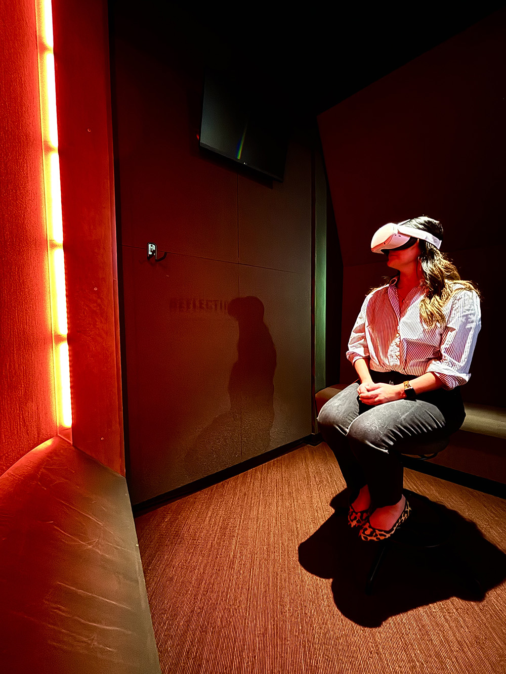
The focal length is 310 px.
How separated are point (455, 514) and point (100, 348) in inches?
85.3

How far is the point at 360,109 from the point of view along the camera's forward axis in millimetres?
2523

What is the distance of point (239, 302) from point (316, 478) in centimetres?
142

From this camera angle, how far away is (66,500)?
2.87 ft

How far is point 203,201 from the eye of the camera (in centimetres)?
215

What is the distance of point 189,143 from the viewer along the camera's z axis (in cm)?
206

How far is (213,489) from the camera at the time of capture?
6.98 ft

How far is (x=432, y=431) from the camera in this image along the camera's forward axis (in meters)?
1.21

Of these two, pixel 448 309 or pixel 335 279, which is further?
pixel 335 279

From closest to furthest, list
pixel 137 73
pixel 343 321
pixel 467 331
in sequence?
pixel 467 331, pixel 137 73, pixel 343 321

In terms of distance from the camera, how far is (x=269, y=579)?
4.43 ft

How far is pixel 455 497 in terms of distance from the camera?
1.97 m

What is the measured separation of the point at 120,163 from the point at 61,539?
182 cm

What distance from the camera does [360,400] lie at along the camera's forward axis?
147 centimetres

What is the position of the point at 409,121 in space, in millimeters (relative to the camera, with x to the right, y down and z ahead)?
(1167, -1606, 2322)

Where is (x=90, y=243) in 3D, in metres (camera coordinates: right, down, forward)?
(-0.78, -0.45, 1.50)

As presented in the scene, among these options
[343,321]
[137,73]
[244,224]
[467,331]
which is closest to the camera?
[467,331]

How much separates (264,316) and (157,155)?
52.9 inches

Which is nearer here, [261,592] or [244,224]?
[261,592]

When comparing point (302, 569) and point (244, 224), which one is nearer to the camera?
point (302, 569)

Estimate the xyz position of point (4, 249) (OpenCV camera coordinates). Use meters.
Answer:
(-0.73, -0.26, 0.92)

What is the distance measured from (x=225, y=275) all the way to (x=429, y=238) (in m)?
1.34

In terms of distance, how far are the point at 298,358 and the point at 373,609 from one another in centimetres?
186
